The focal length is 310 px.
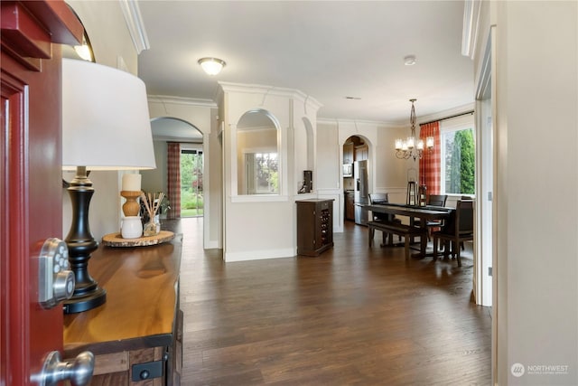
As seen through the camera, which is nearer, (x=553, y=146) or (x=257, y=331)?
(x=553, y=146)

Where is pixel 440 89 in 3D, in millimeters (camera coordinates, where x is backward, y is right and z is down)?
(-5051, 2446, -1664)

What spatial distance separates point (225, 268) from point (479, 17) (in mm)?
3891

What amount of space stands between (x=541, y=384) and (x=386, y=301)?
5.59ft

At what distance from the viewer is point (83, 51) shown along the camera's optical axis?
1.54 meters

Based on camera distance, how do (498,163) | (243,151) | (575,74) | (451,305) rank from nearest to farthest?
(575,74), (498,163), (451,305), (243,151)

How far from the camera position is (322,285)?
362cm

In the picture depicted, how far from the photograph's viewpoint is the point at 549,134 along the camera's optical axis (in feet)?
4.72

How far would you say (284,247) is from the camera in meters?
5.05

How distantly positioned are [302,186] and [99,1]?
13.6 feet

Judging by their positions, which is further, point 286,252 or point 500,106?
point 286,252

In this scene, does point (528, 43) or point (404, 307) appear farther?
point (404, 307)

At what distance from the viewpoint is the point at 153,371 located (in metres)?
0.75

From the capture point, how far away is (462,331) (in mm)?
2502

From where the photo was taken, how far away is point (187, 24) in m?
2.93

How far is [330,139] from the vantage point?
7457 mm

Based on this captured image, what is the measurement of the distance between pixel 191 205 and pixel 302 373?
411 inches

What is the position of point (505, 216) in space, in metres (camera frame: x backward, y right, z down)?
(-1.54, 1.06, 0.12)

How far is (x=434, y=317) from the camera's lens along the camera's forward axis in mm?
2746

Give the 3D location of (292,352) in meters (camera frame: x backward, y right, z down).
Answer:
(-2.21, 0.02, 1.12)

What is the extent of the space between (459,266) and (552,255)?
324 centimetres

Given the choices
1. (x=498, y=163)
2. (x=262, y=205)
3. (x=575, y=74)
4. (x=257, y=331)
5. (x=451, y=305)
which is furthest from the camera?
(x=262, y=205)

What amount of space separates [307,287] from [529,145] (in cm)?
262
